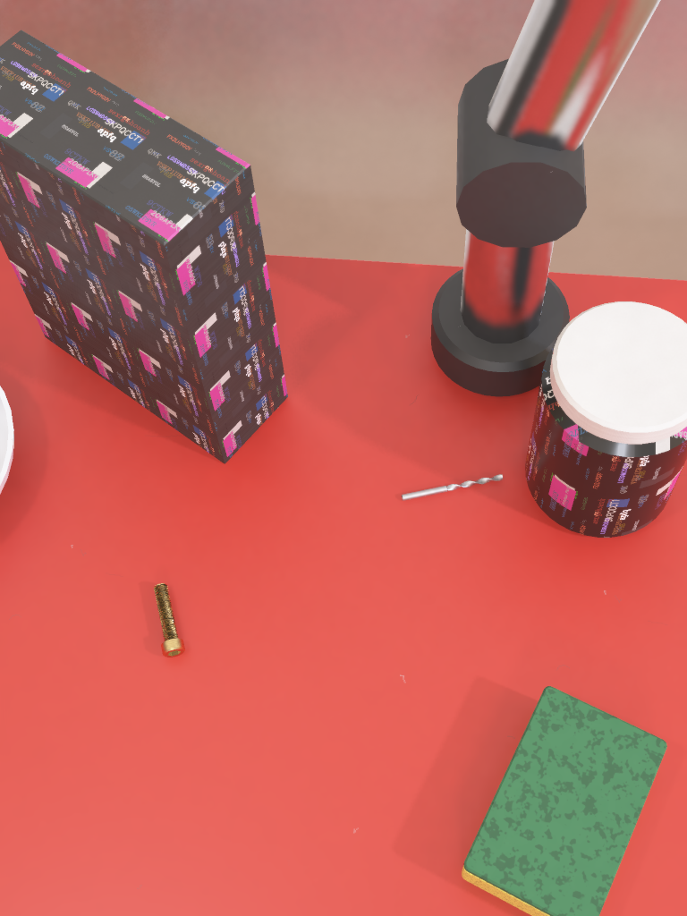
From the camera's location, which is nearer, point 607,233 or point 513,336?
point 513,336

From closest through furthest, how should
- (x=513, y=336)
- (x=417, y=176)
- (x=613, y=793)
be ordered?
(x=613, y=793) → (x=513, y=336) → (x=417, y=176)

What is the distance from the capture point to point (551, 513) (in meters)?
0.658

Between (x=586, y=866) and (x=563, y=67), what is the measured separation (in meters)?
0.363

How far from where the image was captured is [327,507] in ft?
2.232

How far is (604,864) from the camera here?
21.62 inches

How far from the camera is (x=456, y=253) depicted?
0.921 meters

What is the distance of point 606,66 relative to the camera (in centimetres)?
50.4

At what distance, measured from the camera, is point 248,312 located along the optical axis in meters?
0.616

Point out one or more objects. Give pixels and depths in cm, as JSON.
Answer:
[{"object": "sponge", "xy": [564, 809], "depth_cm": 56.2}, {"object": "bolt", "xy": [167, 623], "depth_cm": 64.0}]

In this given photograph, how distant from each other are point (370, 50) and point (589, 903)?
20.55 inches

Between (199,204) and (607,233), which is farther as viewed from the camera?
(607,233)

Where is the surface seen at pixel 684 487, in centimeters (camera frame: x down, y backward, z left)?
(1.7, -67.6, -19.7)

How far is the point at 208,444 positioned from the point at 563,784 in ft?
0.908

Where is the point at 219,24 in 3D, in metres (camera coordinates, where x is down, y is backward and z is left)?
(-0.277, -0.748, 0.079)

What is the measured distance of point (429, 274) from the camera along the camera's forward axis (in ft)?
2.489

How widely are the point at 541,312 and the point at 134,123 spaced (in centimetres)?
26.9

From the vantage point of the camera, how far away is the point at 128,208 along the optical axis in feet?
1.737
